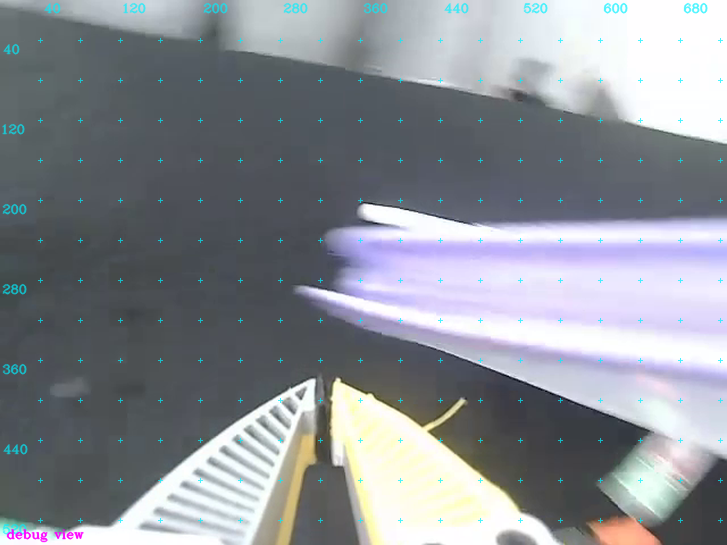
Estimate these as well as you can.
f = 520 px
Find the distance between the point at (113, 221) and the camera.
about 28.9cm
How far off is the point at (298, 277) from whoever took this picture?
about 29.6cm
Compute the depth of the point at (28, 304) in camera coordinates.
about 25.3cm
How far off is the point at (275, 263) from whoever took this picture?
about 29.8cm
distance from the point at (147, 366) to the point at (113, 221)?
about 9.0cm
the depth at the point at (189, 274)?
about 28.1cm
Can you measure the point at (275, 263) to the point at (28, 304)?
about 12.4cm
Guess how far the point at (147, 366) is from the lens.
about 24.9cm
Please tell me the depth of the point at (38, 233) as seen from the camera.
about 27.6cm
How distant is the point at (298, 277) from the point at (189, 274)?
about 6.0cm
